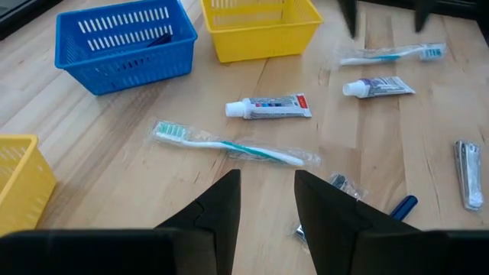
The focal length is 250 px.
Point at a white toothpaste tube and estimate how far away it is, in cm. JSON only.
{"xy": [289, 106], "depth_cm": 29.0}
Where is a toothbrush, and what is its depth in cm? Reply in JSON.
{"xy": [170, 132], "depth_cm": 26.2}
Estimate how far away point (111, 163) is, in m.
0.254
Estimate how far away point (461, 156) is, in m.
0.264
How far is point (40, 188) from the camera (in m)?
0.213
